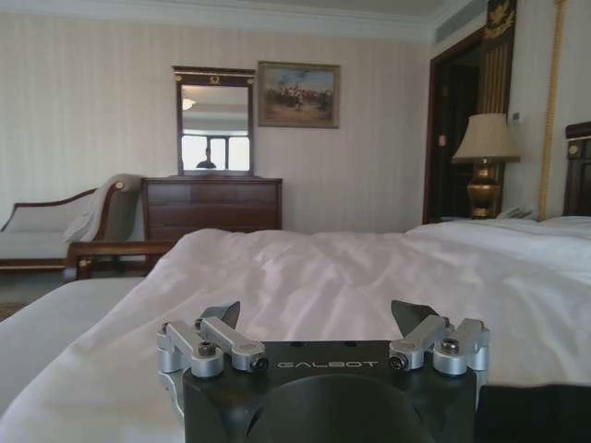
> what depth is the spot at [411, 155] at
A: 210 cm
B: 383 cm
B
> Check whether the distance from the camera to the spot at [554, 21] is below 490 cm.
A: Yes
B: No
A
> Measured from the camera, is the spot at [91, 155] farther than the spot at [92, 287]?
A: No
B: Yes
B
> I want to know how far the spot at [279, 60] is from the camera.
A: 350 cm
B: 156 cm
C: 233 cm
A
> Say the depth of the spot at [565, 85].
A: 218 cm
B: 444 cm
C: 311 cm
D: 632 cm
A
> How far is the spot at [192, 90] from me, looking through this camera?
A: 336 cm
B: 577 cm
A
